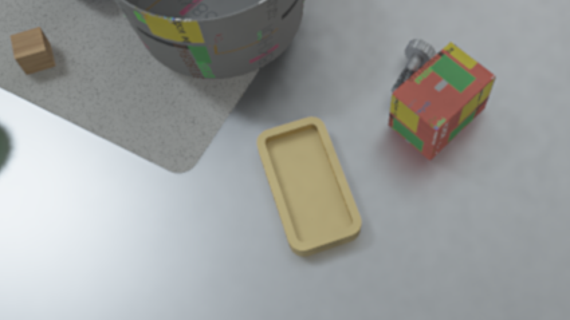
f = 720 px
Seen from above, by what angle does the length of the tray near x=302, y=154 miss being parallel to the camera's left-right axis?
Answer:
73 degrees
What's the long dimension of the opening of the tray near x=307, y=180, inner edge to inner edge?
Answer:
8.6 cm
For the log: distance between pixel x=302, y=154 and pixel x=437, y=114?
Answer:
10.6 cm
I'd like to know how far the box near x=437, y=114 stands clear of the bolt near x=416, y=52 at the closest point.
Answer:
0.6 cm
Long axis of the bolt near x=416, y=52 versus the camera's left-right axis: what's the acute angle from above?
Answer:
59 degrees
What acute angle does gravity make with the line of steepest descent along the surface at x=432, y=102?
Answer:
90 degrees
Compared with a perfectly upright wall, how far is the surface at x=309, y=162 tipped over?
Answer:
90 degrees
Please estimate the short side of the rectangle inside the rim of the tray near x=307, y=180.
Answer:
4.1 cm
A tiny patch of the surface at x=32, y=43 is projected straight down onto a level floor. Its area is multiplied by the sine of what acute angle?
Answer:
90 degrees
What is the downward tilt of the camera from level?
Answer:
64 degrees
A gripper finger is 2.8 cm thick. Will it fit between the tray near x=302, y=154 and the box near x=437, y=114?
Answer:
yes
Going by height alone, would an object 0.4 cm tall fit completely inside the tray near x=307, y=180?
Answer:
yes
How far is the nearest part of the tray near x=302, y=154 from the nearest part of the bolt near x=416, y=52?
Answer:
5.9 cm
